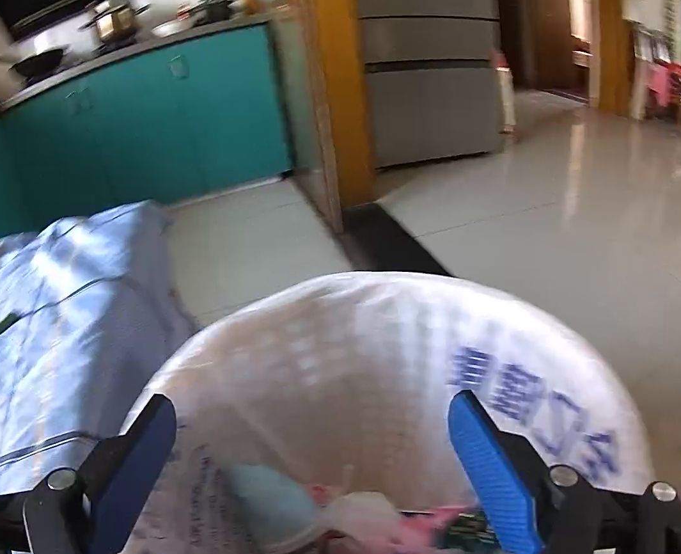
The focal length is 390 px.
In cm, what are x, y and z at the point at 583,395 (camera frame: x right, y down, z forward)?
(14.3, 6.7, 19.1)

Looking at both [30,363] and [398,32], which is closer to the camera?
[30,363]

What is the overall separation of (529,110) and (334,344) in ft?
10.957

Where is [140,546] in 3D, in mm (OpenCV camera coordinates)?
(-88, 121, 130)

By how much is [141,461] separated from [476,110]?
199.5 cm

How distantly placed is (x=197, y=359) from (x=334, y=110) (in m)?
1.096

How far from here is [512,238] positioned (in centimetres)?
125.0

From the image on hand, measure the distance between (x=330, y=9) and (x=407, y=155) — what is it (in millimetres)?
856

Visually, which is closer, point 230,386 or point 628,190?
point 230,386

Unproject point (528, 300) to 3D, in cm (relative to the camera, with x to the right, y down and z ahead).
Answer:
(51.3, 5.9, 98.6)

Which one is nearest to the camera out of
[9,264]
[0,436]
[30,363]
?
[0,436]

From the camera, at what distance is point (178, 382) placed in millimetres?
218

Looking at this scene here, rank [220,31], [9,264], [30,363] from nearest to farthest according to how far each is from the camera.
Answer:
[30,363], [9,264], [220,31]

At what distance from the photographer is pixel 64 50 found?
132.1cm

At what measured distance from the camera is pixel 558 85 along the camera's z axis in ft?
12.279

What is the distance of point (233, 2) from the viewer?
1483mm

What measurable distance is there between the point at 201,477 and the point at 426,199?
144.2 centimetres

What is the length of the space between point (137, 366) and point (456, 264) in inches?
40.45

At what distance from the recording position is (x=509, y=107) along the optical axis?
2.145 m

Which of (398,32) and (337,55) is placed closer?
(337,55)

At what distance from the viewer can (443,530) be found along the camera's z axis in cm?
18.9

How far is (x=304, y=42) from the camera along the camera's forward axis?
1073 mm

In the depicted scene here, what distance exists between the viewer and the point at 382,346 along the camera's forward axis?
0.300 meters
